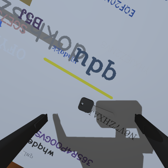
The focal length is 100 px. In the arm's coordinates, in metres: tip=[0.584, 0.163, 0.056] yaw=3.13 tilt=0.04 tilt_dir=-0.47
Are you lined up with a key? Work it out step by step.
Key: pixel (91, 106)
Where the gripper would land: (92, 110)
Gap right in the picture ~ -0.001 m
Gap up in the picture ~ 0.007 m
Picture right, in the arm's axes = (cos(yaw), sin(yaw)) = (cos(3.13), sin(3.13)) = (-1.000, 0.012)
Picture up, in the arm's axes = (-sin(yaw), cos(yaw)) = (-0.012, -1.000)
Move = gap right * picture right + gap up * picture up = -0.001 * (-1.000, 0.012) + 0.007 * (-0.012, -1.000) = (0.001, -0.007) m
Target = tip + move = (0.584, 0.163) + (0.001, -0.007) = (0.585, 0.156) m
Length of the move = sqrt(0.001**2 + (-0.007)**2) = 0.007 m
Lined up (within 0.02 m)? 0.007 < 0.02, so yes
